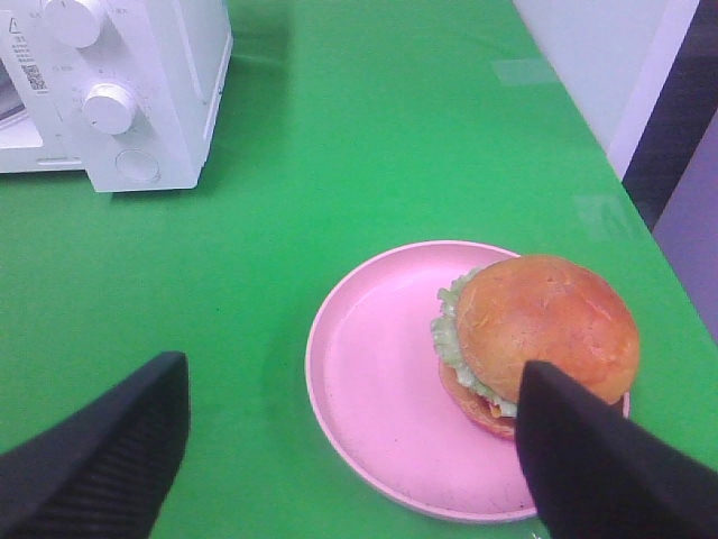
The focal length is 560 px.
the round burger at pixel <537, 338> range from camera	310 mm.
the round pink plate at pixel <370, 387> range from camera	391 mm.
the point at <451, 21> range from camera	752 mm.
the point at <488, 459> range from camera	357 mm.
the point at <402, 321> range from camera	427 mm.
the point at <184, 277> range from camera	465 mm.
